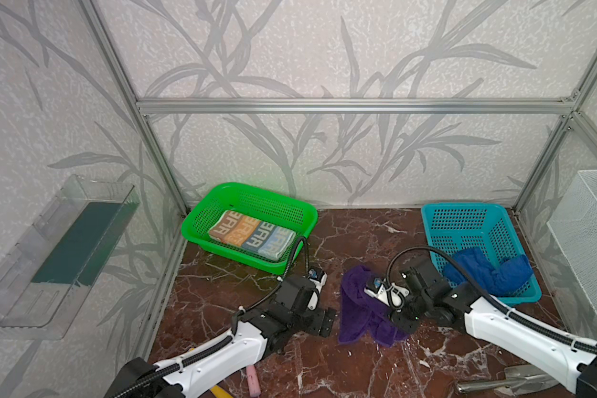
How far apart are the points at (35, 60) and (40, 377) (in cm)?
60.9
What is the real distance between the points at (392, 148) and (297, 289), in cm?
63.7
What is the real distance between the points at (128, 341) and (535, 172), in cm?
132.7
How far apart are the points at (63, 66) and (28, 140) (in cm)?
19.8
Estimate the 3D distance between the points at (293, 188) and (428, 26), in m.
0.63
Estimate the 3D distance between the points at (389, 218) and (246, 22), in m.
0.71
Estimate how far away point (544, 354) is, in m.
0.49
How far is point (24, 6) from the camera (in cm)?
65.0
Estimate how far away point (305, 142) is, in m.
1.08
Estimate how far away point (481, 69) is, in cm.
92.1
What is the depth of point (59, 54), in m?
0.73
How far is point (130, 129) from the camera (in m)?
0.97
